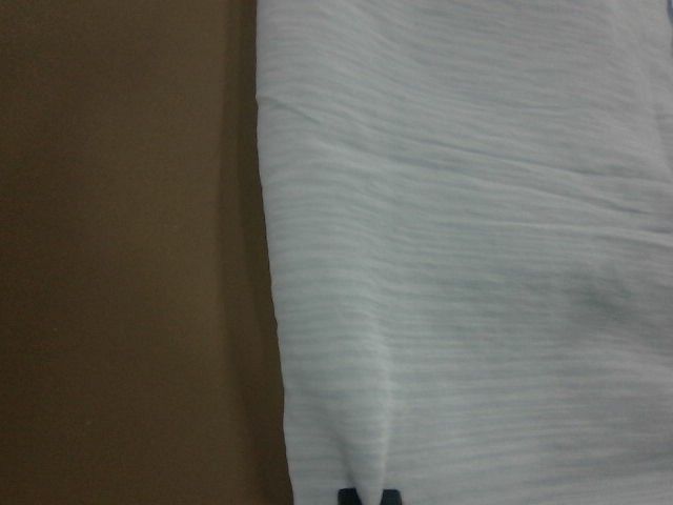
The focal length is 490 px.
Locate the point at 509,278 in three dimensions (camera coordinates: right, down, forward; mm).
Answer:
(68, 9, 194)

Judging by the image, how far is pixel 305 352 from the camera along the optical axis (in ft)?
0.530

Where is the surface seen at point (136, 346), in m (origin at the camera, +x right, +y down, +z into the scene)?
(-0.065, 0.030, 0.159)

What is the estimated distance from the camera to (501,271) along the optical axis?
193 millimetres

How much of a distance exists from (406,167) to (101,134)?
11.2 centimetres

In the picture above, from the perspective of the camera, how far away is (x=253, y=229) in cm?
17.8

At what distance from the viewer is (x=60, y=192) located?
0.536ft

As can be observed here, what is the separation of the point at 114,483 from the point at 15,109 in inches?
5.01

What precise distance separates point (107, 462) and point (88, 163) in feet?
0.321

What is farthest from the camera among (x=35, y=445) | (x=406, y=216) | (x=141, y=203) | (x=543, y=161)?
(x=543, y=161)

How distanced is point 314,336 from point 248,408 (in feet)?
0.108

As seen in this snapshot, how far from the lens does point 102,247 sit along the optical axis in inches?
6.41

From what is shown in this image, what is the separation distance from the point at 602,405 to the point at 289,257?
13.7cm

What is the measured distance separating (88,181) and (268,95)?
2.75 inches

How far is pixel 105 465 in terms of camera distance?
5.87 inches

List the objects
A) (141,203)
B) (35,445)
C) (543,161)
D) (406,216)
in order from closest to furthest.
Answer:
(35,445) → (141,203) → (406,216) → (543,161)

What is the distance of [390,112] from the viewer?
19.6 centimetres

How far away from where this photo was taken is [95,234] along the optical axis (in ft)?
0.536

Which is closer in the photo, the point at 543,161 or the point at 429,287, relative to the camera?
the point at 429,287

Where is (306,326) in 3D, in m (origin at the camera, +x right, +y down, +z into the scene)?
(-0.010, 0.024, 0.163)

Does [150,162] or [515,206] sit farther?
[515,206]

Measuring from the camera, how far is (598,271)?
7.95 inches

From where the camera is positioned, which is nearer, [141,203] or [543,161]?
[141,203]
